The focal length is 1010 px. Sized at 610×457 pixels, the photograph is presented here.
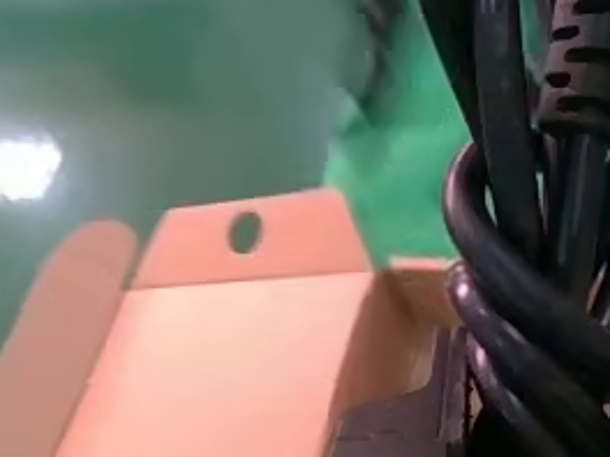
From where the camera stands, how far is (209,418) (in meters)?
0.53

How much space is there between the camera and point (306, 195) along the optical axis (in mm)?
576

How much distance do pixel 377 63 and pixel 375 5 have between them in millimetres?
51

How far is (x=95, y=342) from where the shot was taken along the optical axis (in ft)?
1.92

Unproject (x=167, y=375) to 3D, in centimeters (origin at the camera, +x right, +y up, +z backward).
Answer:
(-7.1, -7.9, -55.3)

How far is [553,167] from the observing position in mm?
151

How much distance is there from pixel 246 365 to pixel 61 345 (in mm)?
120

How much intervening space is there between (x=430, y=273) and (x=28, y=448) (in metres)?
0.24

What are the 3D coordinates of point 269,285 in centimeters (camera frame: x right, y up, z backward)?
(-1.7, -3.1, -55.7)

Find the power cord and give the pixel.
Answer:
(569,93)

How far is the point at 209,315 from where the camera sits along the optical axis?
56.3cm

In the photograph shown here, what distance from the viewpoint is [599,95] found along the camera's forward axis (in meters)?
0.15

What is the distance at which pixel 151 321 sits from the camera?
57.7 centimetres

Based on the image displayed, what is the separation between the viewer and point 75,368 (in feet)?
1.91
